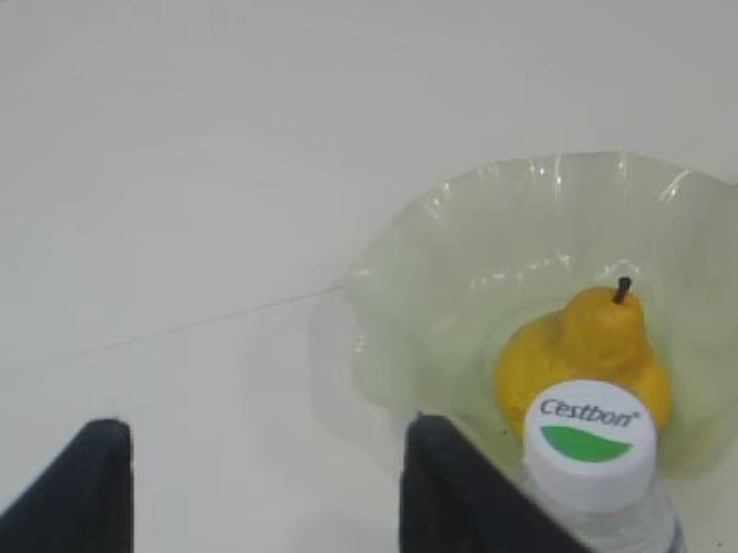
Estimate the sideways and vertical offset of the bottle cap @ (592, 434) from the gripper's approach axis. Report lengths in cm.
Move 8.4 centimeters to the right and 5.3 centimeters down.
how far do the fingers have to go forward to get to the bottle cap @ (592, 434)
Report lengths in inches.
3.7 inches from the fingertips.
